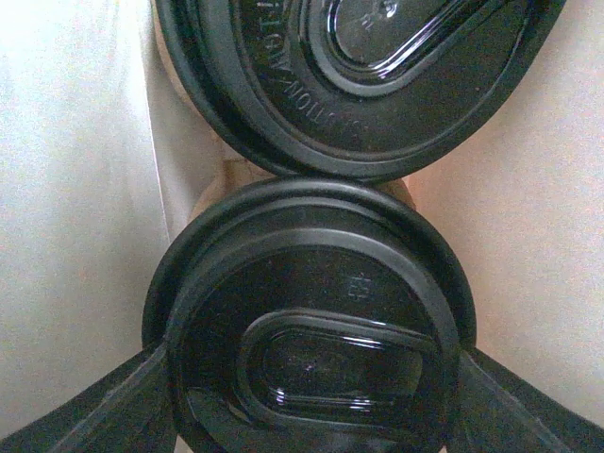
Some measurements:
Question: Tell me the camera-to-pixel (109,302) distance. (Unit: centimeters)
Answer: ~16.3 cm

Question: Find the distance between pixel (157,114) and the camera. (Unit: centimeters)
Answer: ~16.3 cm

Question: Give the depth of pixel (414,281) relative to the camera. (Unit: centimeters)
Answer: ~8.0 cm

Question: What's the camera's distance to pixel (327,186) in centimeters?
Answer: ~9.4 cm

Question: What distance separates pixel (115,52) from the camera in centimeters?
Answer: ~14.7 cm

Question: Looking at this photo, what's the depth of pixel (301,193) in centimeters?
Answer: ~9.5 cm

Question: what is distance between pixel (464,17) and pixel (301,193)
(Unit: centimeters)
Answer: ~5.5 cm

